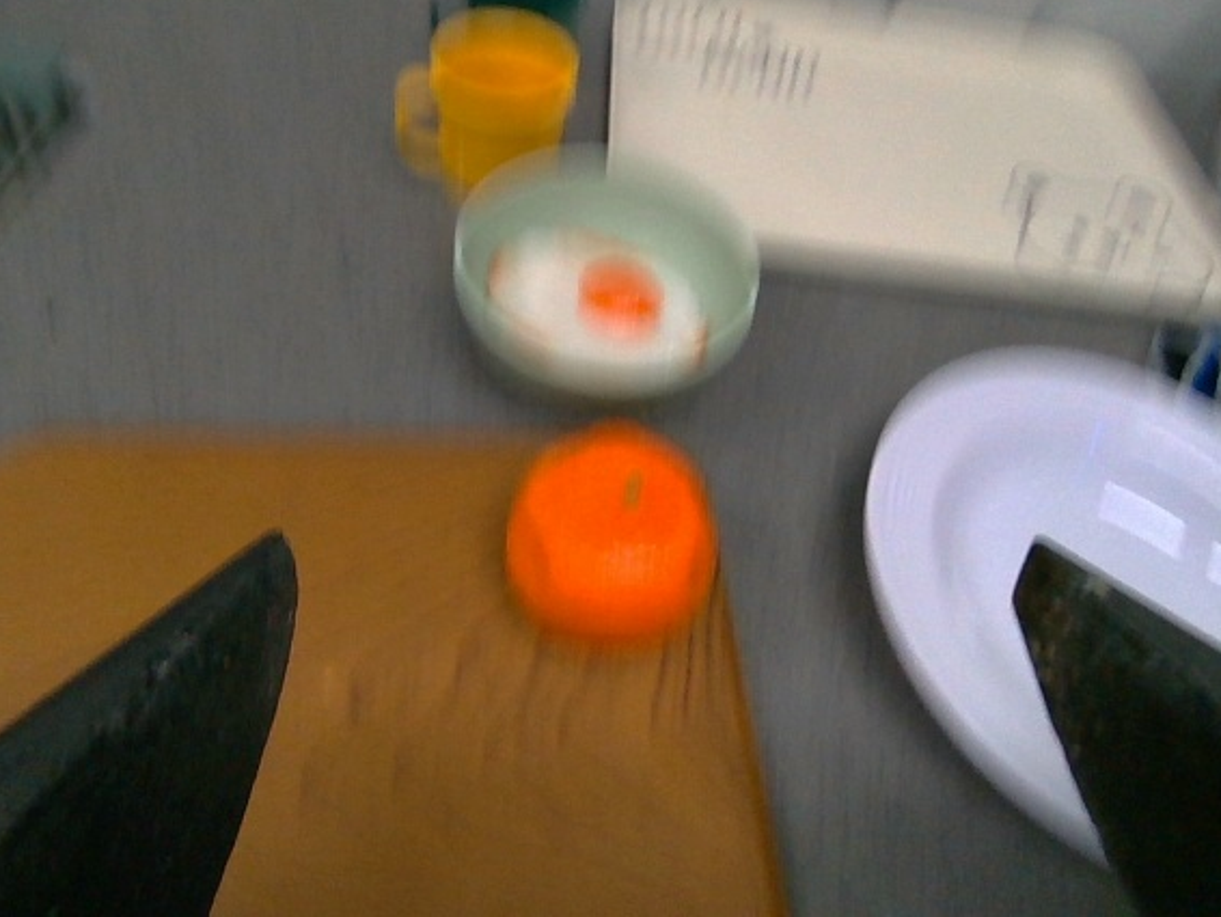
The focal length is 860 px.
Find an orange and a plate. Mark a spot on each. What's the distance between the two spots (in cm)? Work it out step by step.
Orange: pixel (613, 536), depth ≈ 28.5 cm
Plate: pixel (999, 527), depth ≈ 37.8 cm
Gap in the image plane ≈ 17.6 cm
Depth gap = 37.8 - 28.5 = 9.3 cm
Distance = sqrt(gap in the image plane^2 + depth gap^2) = sqrt(17.6^2 + 9.3^2) = 19.9 cm
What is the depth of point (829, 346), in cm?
44.6
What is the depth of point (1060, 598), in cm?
9.4
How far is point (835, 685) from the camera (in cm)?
33.4
